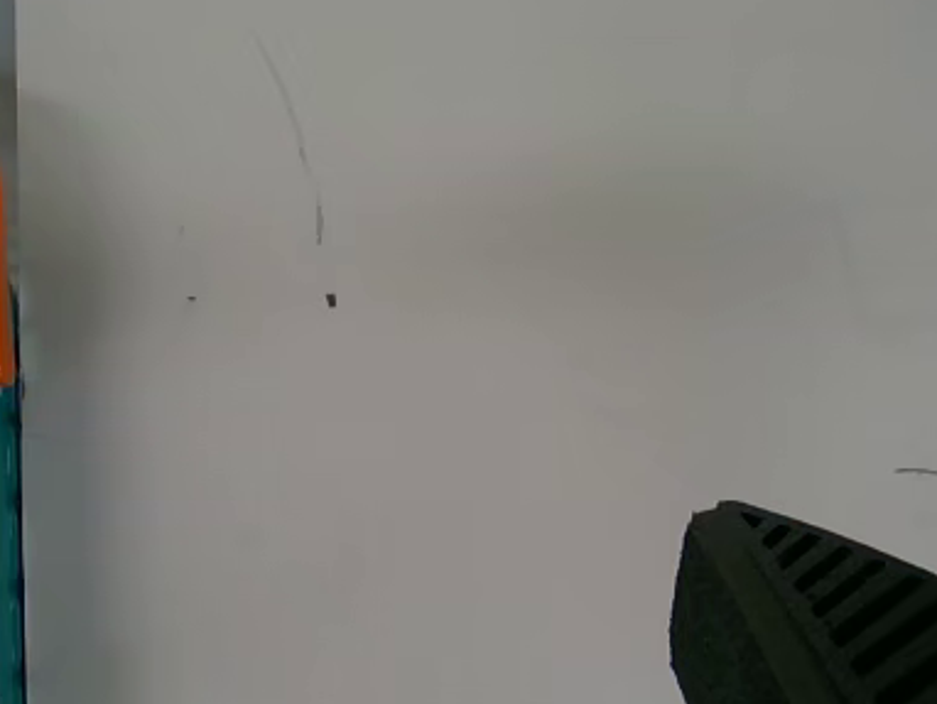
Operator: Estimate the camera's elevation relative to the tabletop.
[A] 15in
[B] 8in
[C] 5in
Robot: [A]
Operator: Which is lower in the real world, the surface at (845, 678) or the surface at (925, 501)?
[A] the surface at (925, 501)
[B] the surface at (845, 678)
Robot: [A]
